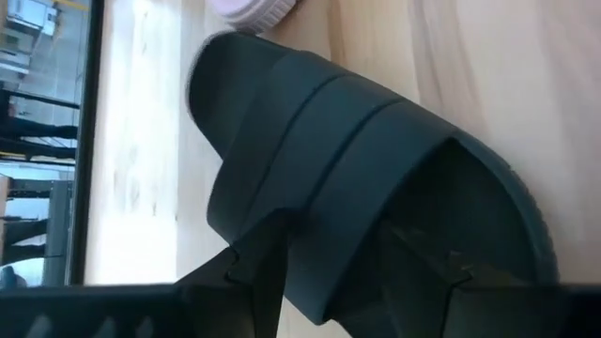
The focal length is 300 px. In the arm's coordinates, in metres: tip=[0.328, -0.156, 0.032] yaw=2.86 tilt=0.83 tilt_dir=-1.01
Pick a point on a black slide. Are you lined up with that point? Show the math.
Black slide: pixel (336, 151)
Going straight down, the gripper lands at: (330, 224)
Offset right in the picture ≈ 0.004 m
Offset up in the picture ≈ 0.027 m
Picture right, in the arm's axes = (cos(yaw), sin(yaw)) = (cos(2.86), sin(2.86)) = (-0.961, 0.278)
Picture up, in the arm's axes = (-sin(yaw), cos(yaw)) = (-0.278, -0.961)
Move = offset right × picture right + offset up × picture up = 0.004 × (-0.961, 0.278) + 0.027 × (-0.278, -0.961) = (-0.011, -0.025) m
Goal = tip + move = (0.328, -0.156) + (-0.011, -0.025) = (0.317, -0.181) m
Distance to move = √((-0.011)² + (-0.025)²) = 0.027 m
Lined up (within 0.02 m)? 0.027 ≥ 0.02, so no
